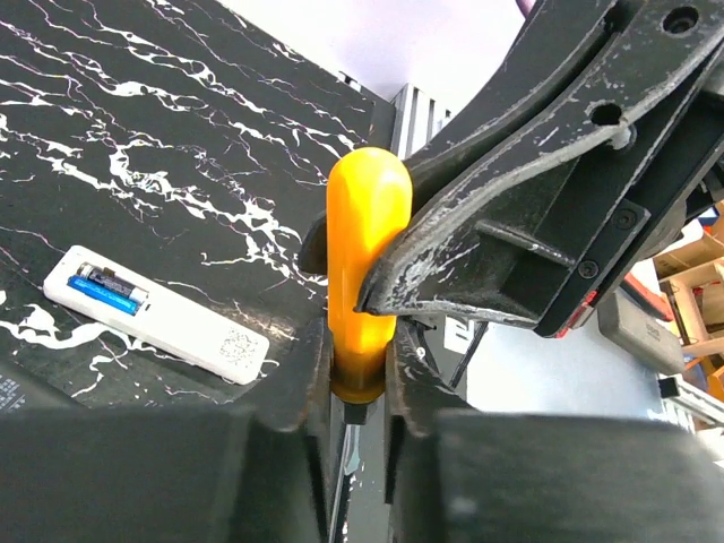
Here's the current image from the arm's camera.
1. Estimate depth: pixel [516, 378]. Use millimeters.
495
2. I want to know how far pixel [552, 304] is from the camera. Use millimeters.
141
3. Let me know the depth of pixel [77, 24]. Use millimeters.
380
